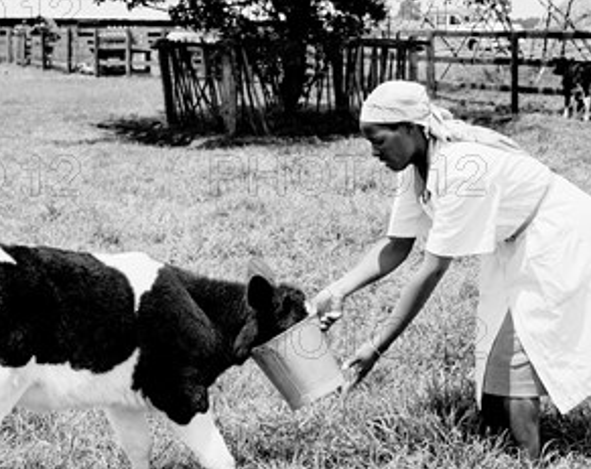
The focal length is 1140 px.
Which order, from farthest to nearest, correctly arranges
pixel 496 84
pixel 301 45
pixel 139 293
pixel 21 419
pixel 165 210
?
pixel 496 84 > pixel 301 45 > pixel 165 210 > pixel 21 419 > pixel 139 293

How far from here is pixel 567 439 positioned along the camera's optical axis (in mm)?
4465

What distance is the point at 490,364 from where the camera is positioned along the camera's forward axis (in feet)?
14.0

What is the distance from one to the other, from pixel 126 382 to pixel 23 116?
1762cm

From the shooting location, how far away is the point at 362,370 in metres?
4.18

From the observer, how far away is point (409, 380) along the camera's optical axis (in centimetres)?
513

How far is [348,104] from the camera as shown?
63.8 feet

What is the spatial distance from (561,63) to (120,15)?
3242 cm

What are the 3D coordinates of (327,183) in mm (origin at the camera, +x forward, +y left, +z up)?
(11274, -322, 495)

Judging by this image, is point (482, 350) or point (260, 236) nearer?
point (482, 350)

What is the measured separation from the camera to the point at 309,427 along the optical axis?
4702 millimetres

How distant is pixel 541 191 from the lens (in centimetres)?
421

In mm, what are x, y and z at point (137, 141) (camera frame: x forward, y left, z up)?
(17167, 2298, 1354)

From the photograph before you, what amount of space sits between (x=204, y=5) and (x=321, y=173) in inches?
269

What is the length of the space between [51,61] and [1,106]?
14985 millimetres

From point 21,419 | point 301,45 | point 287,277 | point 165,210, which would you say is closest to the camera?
point 21,419

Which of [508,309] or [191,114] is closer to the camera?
[508,309]

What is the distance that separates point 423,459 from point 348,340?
6.13 ft

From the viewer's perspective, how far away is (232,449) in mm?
4583

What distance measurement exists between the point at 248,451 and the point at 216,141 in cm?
1219

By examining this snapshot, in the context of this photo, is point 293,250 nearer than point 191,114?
Yes

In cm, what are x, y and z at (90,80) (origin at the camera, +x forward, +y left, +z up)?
(3148, 542, 408)

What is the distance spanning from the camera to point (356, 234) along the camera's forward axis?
8.62 meters
